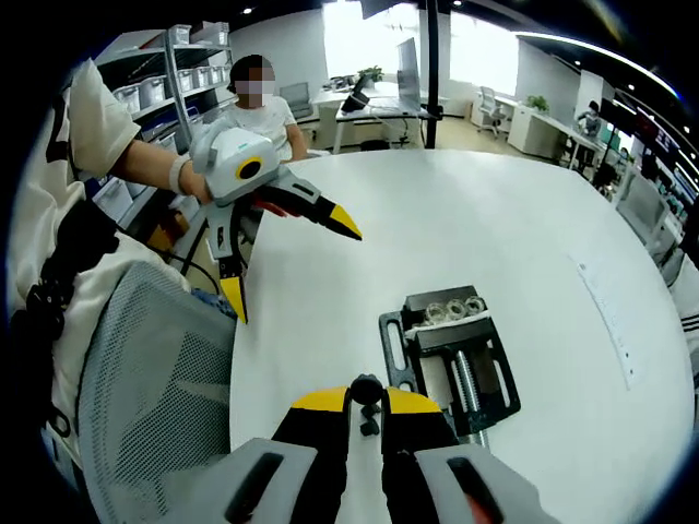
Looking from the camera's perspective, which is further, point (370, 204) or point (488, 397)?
point (370, 204)

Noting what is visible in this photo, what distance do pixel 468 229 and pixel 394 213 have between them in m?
0.131

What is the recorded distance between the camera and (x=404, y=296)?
285 millimetres

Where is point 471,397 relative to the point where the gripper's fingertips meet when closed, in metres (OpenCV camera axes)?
(0.095, 0.046, 0.043)

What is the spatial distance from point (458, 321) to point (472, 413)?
0.090 meters

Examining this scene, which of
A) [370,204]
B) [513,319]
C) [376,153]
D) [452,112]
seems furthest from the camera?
[452,112]

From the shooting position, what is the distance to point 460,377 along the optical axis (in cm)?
18.6

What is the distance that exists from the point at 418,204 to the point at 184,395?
0.472 m

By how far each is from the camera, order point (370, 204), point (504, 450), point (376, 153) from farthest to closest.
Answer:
point (376, 153), point (370, 204), point (504, 450)

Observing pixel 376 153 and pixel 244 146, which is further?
pixel 376 153

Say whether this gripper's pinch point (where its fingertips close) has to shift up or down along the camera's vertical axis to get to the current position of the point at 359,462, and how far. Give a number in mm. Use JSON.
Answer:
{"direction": "down", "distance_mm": 116}

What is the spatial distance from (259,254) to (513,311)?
15.24 inches

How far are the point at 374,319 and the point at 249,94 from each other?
109.8cm

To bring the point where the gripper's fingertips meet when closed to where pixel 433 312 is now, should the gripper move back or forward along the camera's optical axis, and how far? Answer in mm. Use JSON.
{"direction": "forward", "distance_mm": 94}

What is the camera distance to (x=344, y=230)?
0.863 ft

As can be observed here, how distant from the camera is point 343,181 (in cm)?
47.5

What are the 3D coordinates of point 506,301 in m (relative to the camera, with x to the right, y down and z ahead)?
(0.198, 0.034, 0.269)

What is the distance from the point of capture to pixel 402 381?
0.215 metres

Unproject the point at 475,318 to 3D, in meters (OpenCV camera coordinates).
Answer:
(0.114, 0.041, 0.208)

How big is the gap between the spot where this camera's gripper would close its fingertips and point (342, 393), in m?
0.032

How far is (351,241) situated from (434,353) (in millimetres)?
212

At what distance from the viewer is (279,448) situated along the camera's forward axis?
51 millimetres

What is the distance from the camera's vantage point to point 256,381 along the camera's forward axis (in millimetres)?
223

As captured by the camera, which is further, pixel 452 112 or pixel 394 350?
pixel 452 112

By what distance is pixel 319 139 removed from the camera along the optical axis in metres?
2.715

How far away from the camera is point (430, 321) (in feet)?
0.693

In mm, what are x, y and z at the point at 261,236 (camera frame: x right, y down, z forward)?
(-173, -71, 376)
